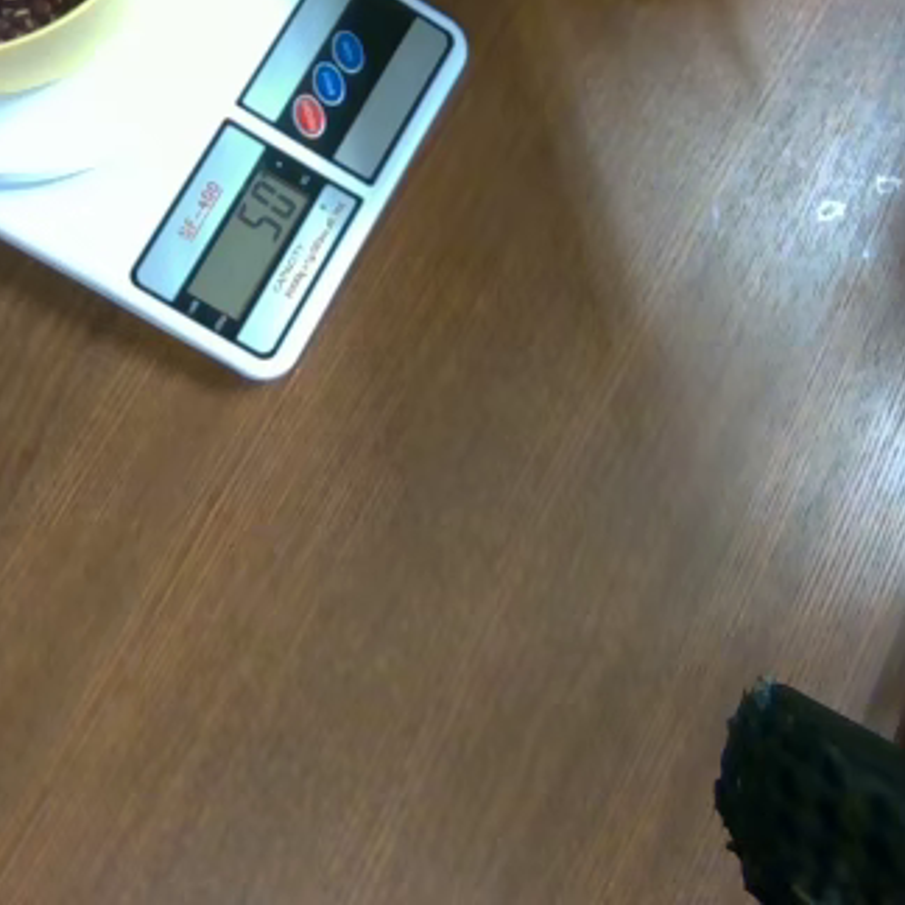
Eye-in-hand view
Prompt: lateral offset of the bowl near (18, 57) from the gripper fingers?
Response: 8.7 centimetres to the left

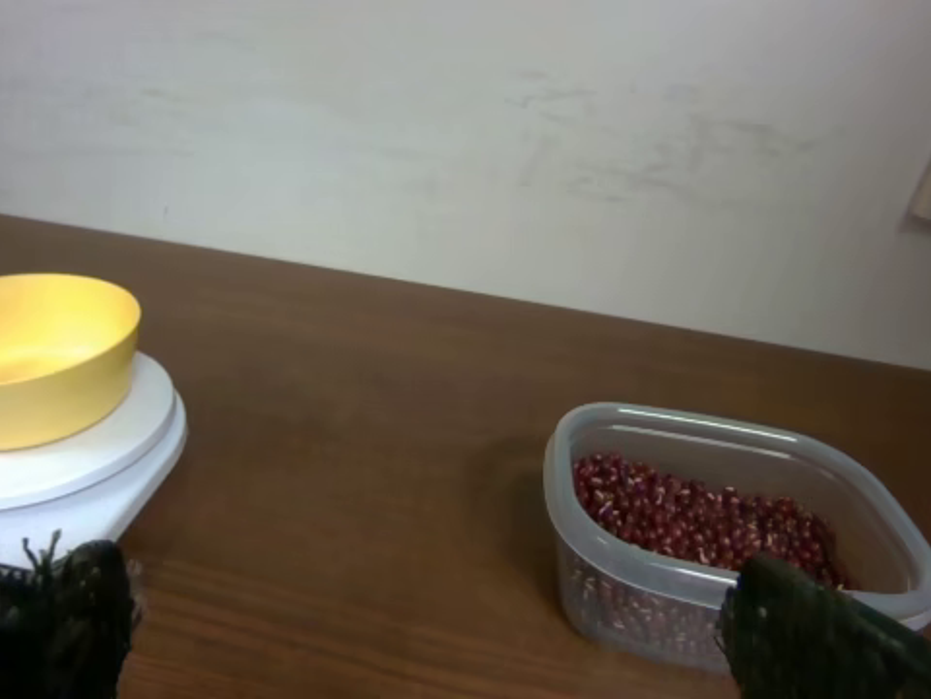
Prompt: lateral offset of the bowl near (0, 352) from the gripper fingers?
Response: 25.1 centimetres to the left

